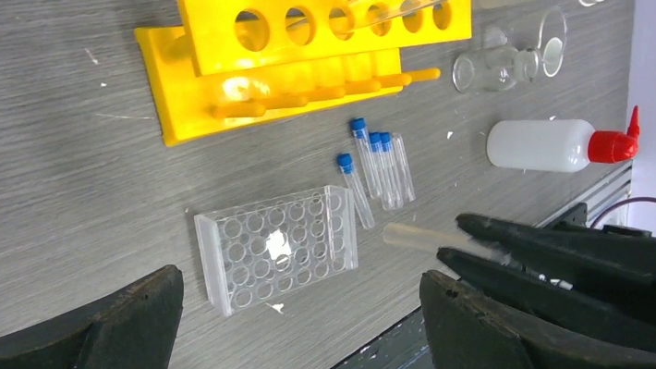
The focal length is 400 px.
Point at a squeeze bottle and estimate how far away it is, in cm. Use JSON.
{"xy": [541, 145], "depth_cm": 45.8}
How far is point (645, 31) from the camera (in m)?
0.687
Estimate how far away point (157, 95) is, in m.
0.273
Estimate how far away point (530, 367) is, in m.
0.076
